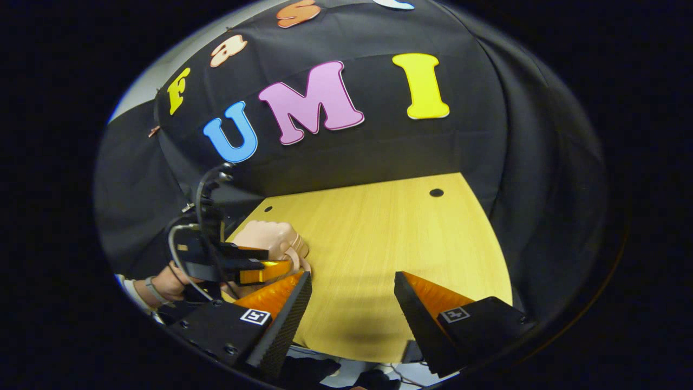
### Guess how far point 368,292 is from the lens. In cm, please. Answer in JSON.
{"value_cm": 35.4}

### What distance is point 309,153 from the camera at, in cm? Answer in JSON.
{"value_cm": 69.7}

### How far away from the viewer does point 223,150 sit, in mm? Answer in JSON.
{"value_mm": 727}

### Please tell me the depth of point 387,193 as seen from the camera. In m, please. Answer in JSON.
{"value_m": 0.686}

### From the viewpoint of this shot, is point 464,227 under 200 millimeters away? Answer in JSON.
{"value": false}

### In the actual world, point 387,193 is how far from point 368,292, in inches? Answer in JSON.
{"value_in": 17.7}

